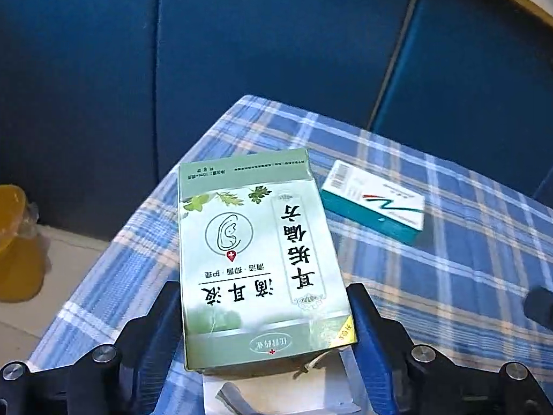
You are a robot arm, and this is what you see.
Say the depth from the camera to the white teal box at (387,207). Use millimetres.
261 mm
